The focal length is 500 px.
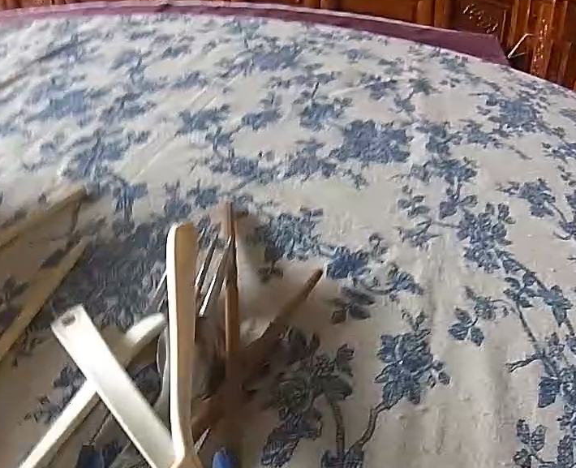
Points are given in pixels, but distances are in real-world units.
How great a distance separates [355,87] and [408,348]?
27.0 cm

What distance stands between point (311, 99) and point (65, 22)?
1.368 feet

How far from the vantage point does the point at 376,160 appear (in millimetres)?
311

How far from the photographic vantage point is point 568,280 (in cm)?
24.3

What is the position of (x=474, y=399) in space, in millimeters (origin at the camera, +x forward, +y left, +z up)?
(179, -76, -59)

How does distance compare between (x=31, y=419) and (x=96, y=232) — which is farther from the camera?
(x=96, y=232)

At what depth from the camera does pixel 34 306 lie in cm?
19.1

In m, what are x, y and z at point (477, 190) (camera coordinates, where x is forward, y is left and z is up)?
(0.299, -0.120, 0.032)

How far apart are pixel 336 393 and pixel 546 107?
418 mm

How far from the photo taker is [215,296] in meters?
0.206

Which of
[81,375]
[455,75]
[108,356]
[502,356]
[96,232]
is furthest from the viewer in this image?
[455,75]

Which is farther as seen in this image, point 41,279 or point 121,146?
point 121,146

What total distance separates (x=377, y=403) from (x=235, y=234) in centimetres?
10.7

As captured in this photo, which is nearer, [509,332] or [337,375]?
[337,375]

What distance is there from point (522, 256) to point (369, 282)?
0.097m

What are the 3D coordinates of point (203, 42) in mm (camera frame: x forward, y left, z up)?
(488, 76, 200)

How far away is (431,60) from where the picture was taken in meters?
0.499

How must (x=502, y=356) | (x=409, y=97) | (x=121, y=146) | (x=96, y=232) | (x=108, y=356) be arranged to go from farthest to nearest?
1. (x=409, y=97)
2. (x=121, y=146)
3. (x=96, y=232)
4. (x=502, y=356)
5. (x=108, y=356)

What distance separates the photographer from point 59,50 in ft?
1.598

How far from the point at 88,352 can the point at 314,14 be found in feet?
3.464

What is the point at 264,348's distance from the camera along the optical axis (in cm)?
18.8

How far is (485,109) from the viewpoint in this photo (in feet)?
1.346

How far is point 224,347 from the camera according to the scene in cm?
18.4
